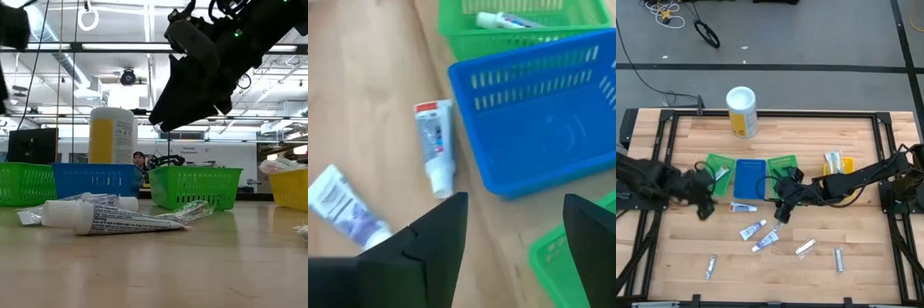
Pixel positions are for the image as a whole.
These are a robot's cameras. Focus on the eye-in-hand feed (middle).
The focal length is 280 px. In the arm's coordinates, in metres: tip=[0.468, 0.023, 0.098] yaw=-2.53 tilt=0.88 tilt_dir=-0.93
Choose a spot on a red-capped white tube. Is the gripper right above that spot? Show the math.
Red-capped white tube: at (433, 146)
Where the gripper would land: (514, 254)
Offset right in the image: about -0.065 m
Offset up in the image: about 0.082 m
Image right, in the arm's axes = (cos(yaw), sin(yaw)) = (cos(-2.53), sin(-2.53)) = (-0.819, -0.574)
Image up, in the arm's axes = (-sin(yaw), cos(yaw)) = (0.574, -0.819)
Move = offset right * image right + offset up * image up = -0.065 * (-0.819, -0.574) + 0.082 * (0.574, -0.819) = (0.100, -0.030) m
Goal = tip + move = (0.468, 0.023) + (0.100, -0.030) = (0.568, -0.007) m
Distance to move = sqrt(0.100^2 + (-0.030)^2) = 0.104 m
Lined up (within 0.02 m)? 0.104 >= 0.02, so no
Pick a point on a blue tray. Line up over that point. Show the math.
Blue tray: at (566, 120)
Where the gripper would land: (514, 254)
Offset right in the image: about 0.052 m
Offset up in the image: about 0.119 m
Image right, in the arm's axes = (cos(yaw), sin(yaw)) = (cos(-2.53), sin(-2.53)) = (-0.819, -0.574)
Image up, in the arm's axes = (-sin(yaw), cos(yaw)) = (0.574, -0.819)
Move = offset right * image right + offset up * image up = 0.052 * (-0.819, -0.574) + 0.119 * (0.574, -0.819) = (0.026, -0.127) m
Goal = tip + move = (0.468, 0.023) + (0.026, -0.127) = (0.494, -0.104) m
Distance to move = sqrt(0.026^2 + (-0.127)^2) = 0.130 m
Already lined up (within 0.02 m)? 0.130 >= 0.02, so no
